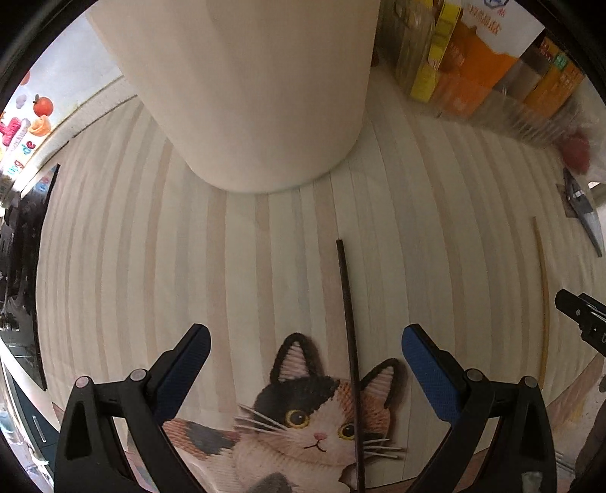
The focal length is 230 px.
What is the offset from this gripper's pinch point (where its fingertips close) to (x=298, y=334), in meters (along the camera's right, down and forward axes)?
(-0.005, 0.021, 0.029)

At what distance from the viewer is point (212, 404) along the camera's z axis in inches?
5.90

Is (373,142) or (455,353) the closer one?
(455,353)

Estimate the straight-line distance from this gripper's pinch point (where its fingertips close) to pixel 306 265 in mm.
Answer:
48

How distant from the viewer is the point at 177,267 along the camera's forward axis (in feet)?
0.56

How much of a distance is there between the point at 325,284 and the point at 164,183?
0.583 feet

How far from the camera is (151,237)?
0.580ft

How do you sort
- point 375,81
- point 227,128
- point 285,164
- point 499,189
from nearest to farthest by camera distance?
point 227,128 → point 285,164 → point 499,189 → point 375,81

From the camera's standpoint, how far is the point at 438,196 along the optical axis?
0.18m

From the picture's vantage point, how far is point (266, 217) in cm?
17.7

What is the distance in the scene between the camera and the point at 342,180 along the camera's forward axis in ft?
0.59

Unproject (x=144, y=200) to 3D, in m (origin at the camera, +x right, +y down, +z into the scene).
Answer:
(-0.160, -0.056, 0.184)

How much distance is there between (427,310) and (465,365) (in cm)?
6.9

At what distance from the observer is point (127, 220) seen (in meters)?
0.18

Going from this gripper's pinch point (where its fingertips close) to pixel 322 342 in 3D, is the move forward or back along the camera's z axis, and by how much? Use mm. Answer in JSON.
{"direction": "forward", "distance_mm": 28}

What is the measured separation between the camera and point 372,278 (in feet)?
0.55

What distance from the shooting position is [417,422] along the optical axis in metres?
0.14

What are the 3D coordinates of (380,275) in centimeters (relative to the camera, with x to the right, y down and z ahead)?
(5.6, 1.4, 16.6)

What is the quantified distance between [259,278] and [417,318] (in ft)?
0.41

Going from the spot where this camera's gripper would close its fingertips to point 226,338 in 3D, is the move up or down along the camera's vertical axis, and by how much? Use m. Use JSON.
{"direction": "down", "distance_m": 0.026}

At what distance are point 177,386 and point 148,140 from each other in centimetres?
26.4

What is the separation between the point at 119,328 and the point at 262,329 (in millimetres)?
150

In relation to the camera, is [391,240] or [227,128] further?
[391,240]

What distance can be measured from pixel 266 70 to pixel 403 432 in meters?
0.26

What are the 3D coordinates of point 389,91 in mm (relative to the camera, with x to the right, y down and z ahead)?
(94, -187, 200)

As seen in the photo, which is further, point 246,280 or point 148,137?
point 148,137

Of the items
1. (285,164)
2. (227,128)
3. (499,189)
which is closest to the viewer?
(227,128)
